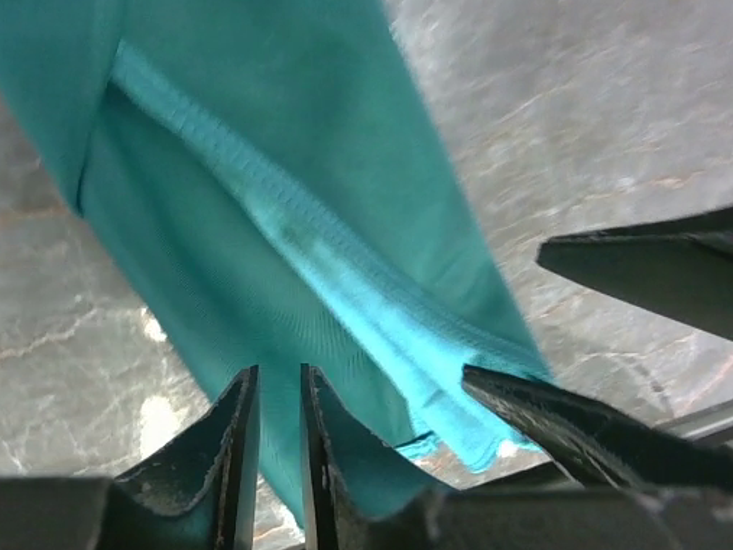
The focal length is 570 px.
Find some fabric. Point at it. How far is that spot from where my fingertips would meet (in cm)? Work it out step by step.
Where the fingertips would meet: at (278, 381), depth ≈ 14.9 cm
Fabric: at (226, 113), depth ≈ 14.3 cm
Ahead = object depth − fingertip depth = 14.3 − 14.9 = -0.6 cm
Right of the fingertips ≈ -1.3 cm
Down from the fingertips ≈ -6.8 cm
Total distance = √(ahead² + right² + down²) = √((-0.6)² + (-1.3)² + (-6.8)²) = 6.9 cm
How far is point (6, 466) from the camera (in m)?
0.167
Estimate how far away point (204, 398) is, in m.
0.189
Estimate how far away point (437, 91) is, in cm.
17.4
